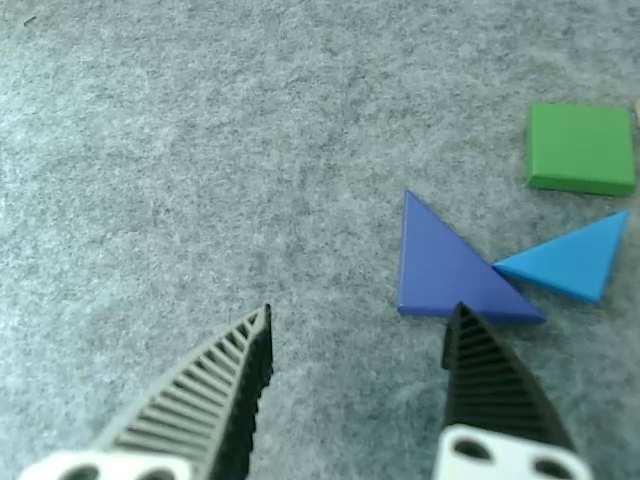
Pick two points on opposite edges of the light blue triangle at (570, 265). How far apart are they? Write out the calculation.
Physical span ≈ 2.0 cm
Endpoints: (559, 237), (586, 301)
Span in pixels = √((586 - 559)² + (301 - 237)²) = 69 px
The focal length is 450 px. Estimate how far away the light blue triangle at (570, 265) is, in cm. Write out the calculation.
Depth = focal length × physical span / span in pixels = 450 × 2.0 / 69 = 13.0 cm
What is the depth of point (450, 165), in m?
0.16
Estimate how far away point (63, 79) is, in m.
0.22
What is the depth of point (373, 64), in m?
0.18
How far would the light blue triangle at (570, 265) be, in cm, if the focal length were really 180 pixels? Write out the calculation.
Depth = focal length × physical span / span in pixels = 180 × 2.0 / 69 = 5.2 cm
